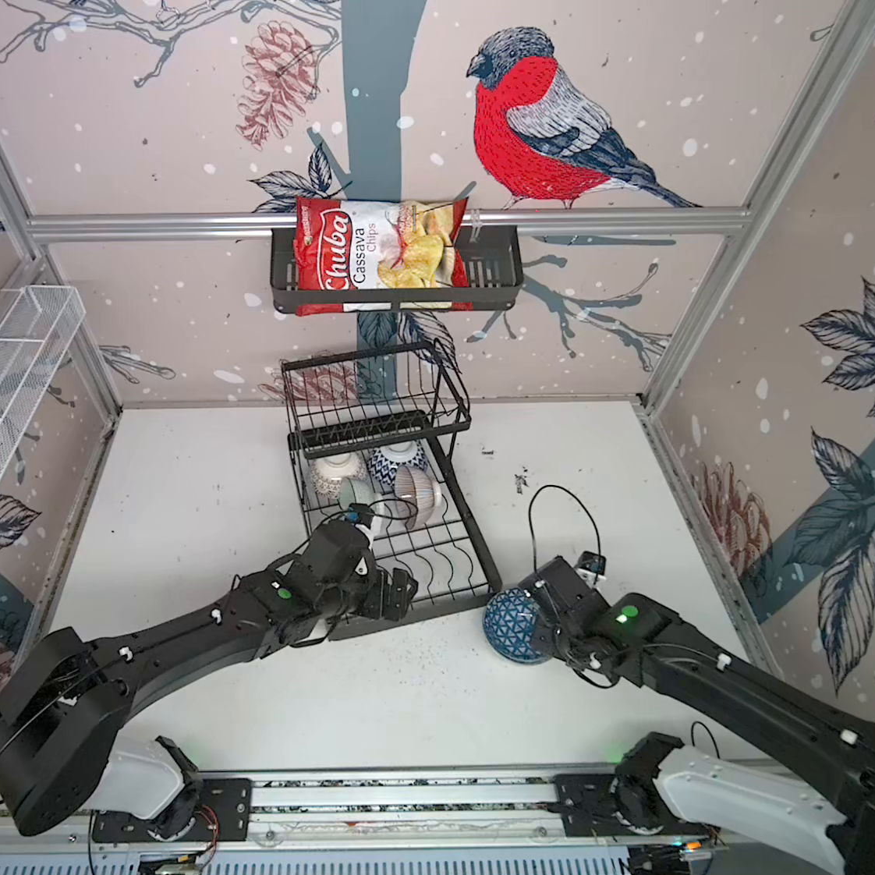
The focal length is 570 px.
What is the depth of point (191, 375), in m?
1.227
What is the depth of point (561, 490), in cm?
71.3
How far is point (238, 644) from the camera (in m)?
0.552
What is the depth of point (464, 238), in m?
0.930
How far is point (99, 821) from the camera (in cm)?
73.8
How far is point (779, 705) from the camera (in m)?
0.476
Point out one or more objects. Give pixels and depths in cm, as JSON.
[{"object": "white red dotted bowl", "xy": [344, 478], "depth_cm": 103.2}, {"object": "orange and blue patterned bowl", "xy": [386, 462], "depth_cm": 104.6}, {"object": "red cassava chips bag", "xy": [340, 245], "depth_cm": 89.0}]
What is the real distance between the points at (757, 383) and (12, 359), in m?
1.197
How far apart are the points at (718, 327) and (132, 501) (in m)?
1.160
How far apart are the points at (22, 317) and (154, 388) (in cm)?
36.3
